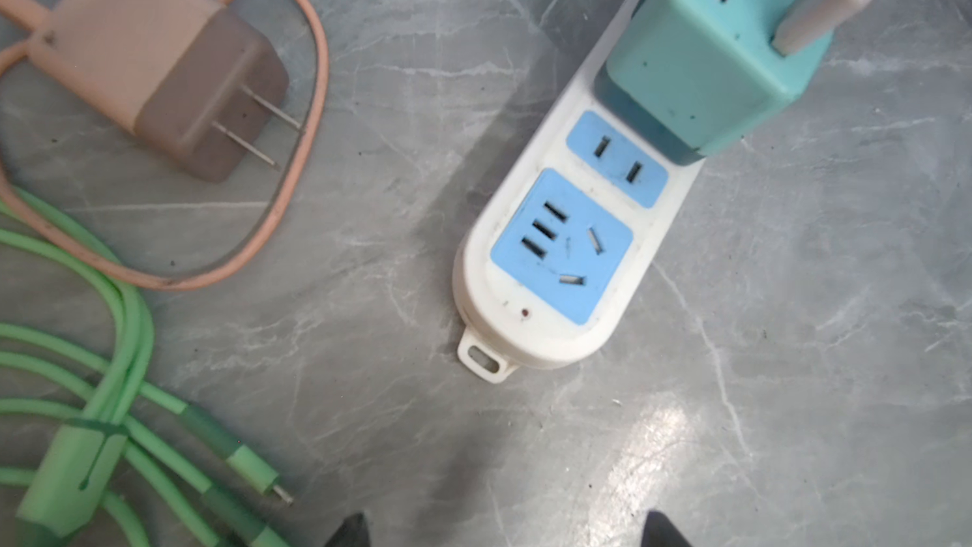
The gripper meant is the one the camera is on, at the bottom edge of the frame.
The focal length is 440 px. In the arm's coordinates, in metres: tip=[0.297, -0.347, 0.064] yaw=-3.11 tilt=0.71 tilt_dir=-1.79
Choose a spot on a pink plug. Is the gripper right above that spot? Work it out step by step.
Pink plug: at (159, 60)
Spot straight below the gripper: (479, 489)
Offset right in the picture ≈ -0.091 m
Offset up in the picture ≈ 0.109 m
Picture right, in the arm's axes = (cos(yaw), sin(yaw)) = (cos(-3.11), sin(-3.11)) = (-1.000, -0.032)
Picture up, in the arm's axes = (-sin(yaw), cos(yaw)) = (0.032, -1.000)
Move = offset right × picture right + offset up × picture up = -0.091 × (-1.000, -0.032) + 0.109 × (0.032, -1.000) = (0.094, -0.106) m
New position = tip + move = (0.297, -0.347) + (0.094, -0.106) = (0.391, -0.453) m
Distance to move = √(0.094² + (-0.106)²) = 0.142 m
Lined up (within 0.02 m)? 0.142 ≥ 0.02, so no
